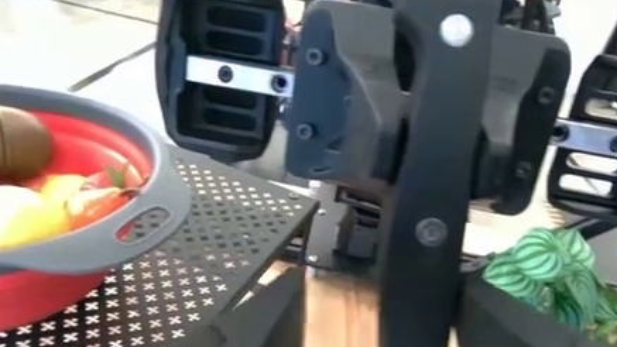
Is the fruit at [0, 202] on the gripper's right or left side? Use a full sentence.
The fruit at [0, 202] is positioned to the gripper's left.
Does the TCP fall short of the fruit at [0, 202] after 6 cm along its heading? (yes/no)
yes
